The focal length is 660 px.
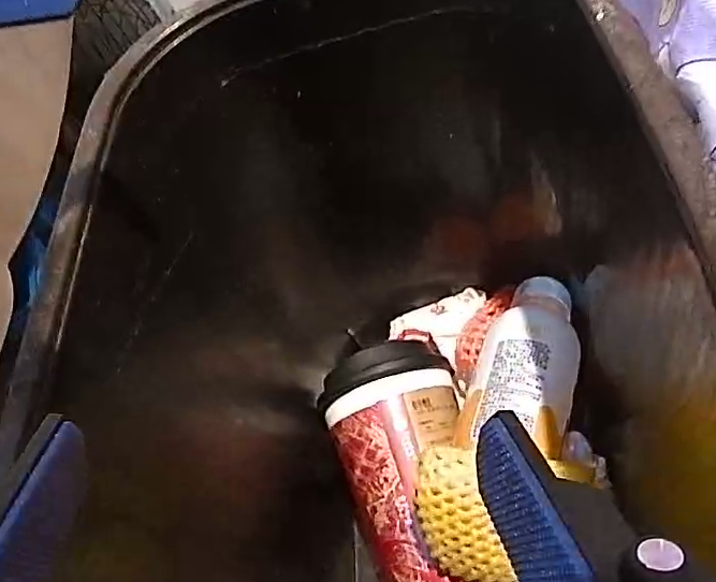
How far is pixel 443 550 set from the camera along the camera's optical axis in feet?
1.064

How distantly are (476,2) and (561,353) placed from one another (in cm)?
19.3

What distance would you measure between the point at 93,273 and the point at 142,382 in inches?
1.99

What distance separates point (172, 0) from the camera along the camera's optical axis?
908mm

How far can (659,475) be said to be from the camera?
0.214 m

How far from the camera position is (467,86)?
0.313 metres

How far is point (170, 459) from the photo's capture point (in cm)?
26.3

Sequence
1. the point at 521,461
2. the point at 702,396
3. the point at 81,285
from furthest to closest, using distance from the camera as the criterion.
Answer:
the point at 81,285, the point at 702,396, the point at 521,461

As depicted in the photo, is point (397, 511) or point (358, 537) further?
point (358, 537)

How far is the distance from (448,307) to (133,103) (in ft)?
0.847

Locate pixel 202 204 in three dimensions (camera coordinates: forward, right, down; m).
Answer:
(0.317, -0.076, -0.042)

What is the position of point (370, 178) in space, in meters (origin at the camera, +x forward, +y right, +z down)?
(0.372, 0.008, -0.063)

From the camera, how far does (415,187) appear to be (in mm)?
380

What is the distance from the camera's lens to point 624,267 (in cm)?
23.5

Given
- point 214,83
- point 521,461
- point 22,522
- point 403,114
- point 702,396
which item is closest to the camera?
point 22,522

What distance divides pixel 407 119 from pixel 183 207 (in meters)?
0.124

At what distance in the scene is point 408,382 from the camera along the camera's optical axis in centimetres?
37.4

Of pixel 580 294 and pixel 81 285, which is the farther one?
pixel 580 294

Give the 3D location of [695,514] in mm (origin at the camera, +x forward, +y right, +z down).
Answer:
(166, 99, 65)

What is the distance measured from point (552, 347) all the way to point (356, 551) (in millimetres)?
191

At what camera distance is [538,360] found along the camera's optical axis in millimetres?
350

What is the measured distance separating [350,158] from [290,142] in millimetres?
36

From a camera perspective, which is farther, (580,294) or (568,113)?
(580,294)
